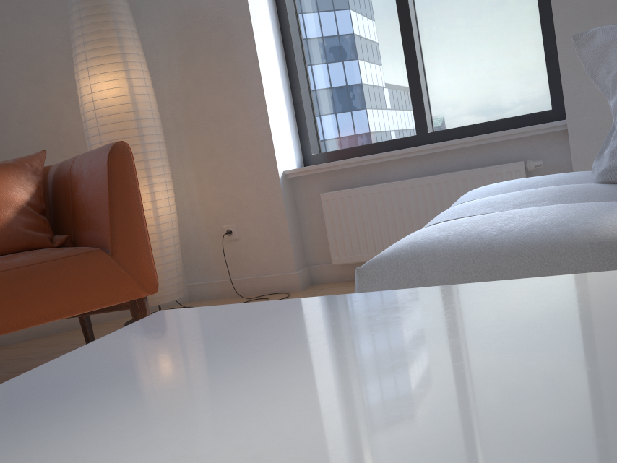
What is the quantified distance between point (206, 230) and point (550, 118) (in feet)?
5.74

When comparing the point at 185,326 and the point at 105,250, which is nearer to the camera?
the point at 185,326

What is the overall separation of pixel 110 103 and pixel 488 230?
2093mm

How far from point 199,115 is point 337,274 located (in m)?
1.07

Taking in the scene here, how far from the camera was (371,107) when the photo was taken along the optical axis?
3.39 metres

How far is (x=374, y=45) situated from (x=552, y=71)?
887 millimetres

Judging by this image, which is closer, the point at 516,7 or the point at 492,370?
the point at 492,370

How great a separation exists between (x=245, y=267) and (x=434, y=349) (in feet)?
9.38

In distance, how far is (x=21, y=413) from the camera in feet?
1.55

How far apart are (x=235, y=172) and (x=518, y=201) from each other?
196 centimetres

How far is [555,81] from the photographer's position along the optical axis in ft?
9.64

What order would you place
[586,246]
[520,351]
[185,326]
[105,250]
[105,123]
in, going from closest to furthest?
[520,351] < [185,326] < [586,246] < [105,250] < [105,123]

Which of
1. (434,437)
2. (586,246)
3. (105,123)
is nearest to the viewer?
(434,437)

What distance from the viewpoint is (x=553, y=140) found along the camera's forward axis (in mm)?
2802

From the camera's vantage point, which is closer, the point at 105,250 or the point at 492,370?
the point at 492,370

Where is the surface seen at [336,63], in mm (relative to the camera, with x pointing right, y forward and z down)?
(147, 3423, -894)

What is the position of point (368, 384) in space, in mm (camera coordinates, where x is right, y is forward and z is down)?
(38, 412, 98)

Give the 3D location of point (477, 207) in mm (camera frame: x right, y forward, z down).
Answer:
(392, 1501, -55)

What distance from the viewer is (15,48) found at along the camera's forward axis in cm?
308

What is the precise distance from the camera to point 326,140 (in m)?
3.51

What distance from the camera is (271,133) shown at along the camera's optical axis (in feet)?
10.2

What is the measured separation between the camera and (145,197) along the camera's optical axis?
282cm

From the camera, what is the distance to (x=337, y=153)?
3367mm
